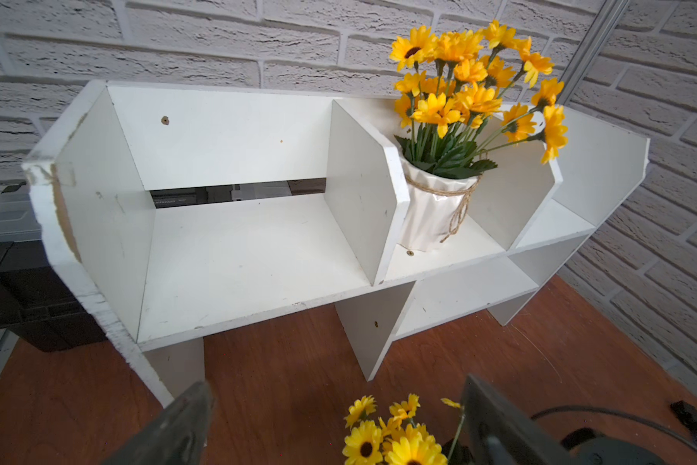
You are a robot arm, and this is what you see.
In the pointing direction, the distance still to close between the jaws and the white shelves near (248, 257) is 6 inches.
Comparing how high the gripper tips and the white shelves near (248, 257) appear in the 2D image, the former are lower.
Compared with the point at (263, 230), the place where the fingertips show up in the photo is lower.
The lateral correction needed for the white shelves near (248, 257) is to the left.
